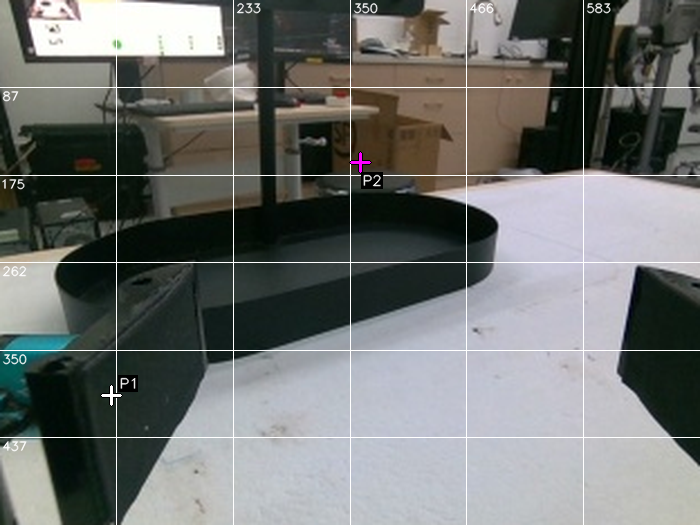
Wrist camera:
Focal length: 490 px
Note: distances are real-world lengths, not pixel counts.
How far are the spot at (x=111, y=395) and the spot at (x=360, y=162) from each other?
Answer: around 250.1 cm
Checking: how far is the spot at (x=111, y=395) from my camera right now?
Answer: around 6.3 cm
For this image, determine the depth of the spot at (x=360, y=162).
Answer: around 250.5 cm
